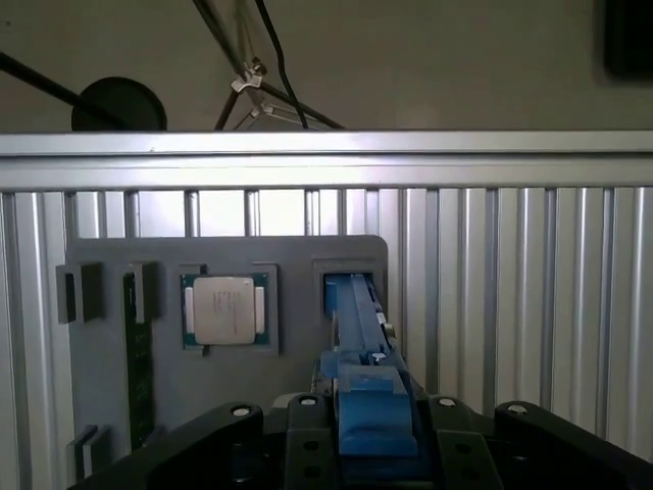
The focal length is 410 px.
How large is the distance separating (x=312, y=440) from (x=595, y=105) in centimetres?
131.0

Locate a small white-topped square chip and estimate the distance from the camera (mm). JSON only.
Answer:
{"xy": [229, 308], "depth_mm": 231}

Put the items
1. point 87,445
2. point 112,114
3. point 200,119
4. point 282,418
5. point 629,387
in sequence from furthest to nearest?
point 200,119 > point 112,114 > point 629,387 > point 87,445 > point 282,418

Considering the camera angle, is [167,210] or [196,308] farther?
[167,210]

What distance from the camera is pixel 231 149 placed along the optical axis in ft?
0.877

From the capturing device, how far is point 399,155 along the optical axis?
0.892 ft

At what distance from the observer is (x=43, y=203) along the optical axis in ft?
0.861

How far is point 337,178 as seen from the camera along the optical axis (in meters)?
0.269

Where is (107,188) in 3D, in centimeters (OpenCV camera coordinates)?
(-14.5, -4.1, 26.5)

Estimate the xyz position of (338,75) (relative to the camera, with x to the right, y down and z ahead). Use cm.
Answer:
(3.2, -46.4, 106.3)

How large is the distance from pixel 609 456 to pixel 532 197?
214 mm

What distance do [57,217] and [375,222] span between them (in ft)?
0.688

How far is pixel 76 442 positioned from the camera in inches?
9.10

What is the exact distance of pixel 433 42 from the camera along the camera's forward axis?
1077 mm

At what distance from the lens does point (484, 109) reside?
1075 millimetres

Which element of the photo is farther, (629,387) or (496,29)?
(496,29)

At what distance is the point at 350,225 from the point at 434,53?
993 millimetres

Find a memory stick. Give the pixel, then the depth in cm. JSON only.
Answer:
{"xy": [138, 357], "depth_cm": 23.6}

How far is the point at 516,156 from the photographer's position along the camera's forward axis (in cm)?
27.5
